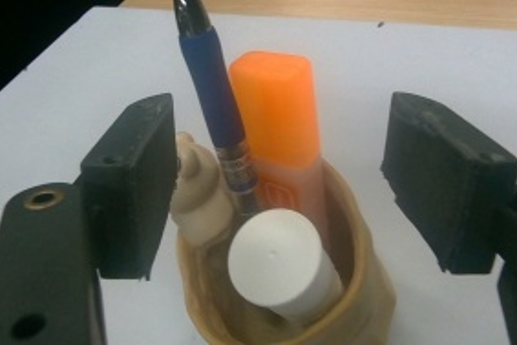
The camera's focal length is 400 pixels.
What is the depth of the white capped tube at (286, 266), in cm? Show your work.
Physical size ≈ 2.5 cm
Opposite edges: (238, 291), (322, 249)
Apparent size = √((322 - 238)² + (291 - 249)²) = 94 px
Depth = focal length · physical size / apparent size = 400 · 2.5 / 94 = 10.6 cm
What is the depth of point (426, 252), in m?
0.187
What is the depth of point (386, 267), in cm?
18.9
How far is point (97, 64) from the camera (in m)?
0.424
